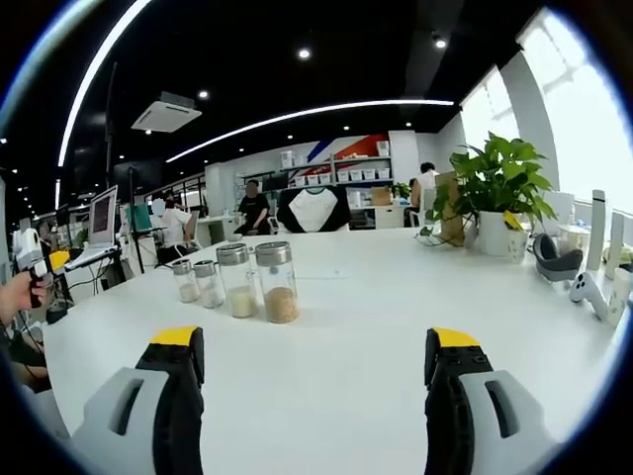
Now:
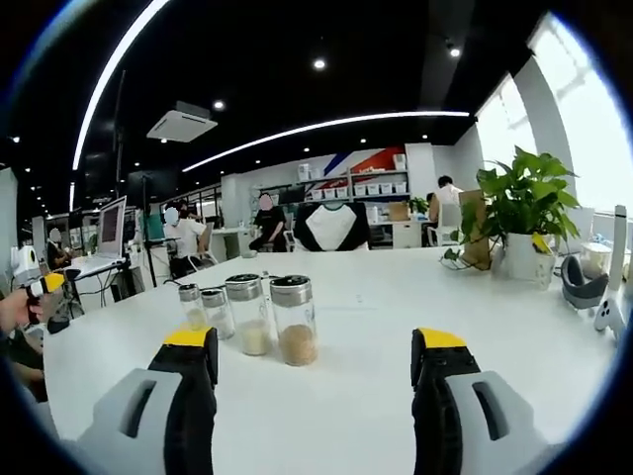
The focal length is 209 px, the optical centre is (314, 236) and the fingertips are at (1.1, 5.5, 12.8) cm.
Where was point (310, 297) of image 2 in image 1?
[289, 258]
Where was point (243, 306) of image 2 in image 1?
[232, 271]
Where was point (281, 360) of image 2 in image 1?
[265, 319]
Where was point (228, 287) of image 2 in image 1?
[219, 254]
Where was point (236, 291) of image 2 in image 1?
[226, 256]
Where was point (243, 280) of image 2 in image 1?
[232, 248]
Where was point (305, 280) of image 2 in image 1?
[285, 243]
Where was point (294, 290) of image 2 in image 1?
[275, 250]
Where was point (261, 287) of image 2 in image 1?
[248, 255]
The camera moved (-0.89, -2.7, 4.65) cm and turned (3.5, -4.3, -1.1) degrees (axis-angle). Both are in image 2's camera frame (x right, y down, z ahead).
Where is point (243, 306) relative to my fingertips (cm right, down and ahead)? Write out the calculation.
Match in image 1: (232, 271)
Lens distortion: too large to triangulate
Estimated depth ≈ 26.7 cm
Right of the camera ≈ -9.8 cm
Down from the camera ≈ 9.7 cm
Offset = (right, down, depth) - fingertips = (-9.8, 9.7, 26.7) - (1.1, 5.5, 12.8) = (-10.9, 4.2, 13.9) cm
Is that point where the fingertips would close? no
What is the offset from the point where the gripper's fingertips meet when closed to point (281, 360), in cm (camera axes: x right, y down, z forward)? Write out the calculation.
Match in image 1: (265, 319)
Lens distortion: too large to triangulate
Estimated depth ≈ 26.7 cm
Right of the camera ≈ -4.9 cm
Down from the camera ≈ 18.4 cm
Offset = (right, down, depth) - fingertips = (-4.9, 18.4, 26.7) - (1.1, 5.5, 12.8) = (-6.0, 12.9, 13.9) cm
Is that point where the fingertips would close? no
